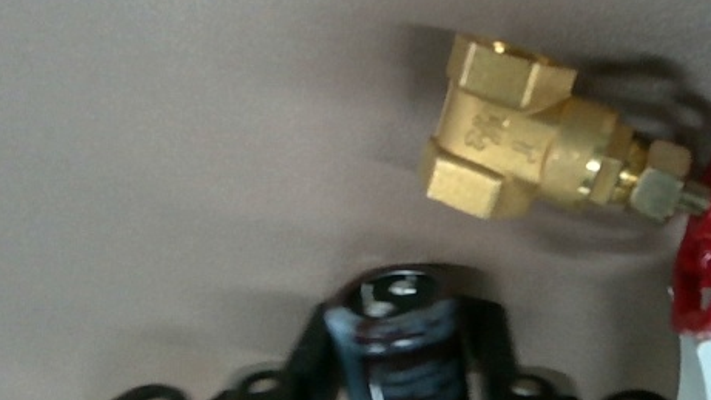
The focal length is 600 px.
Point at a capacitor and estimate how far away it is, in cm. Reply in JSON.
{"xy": [394, 320], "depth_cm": 13.2}
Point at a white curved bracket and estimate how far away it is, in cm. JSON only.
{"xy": [708, 396], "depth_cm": 13.3}
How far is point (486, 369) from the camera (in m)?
0.128
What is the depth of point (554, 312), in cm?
15.4
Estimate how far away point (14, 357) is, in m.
0.167
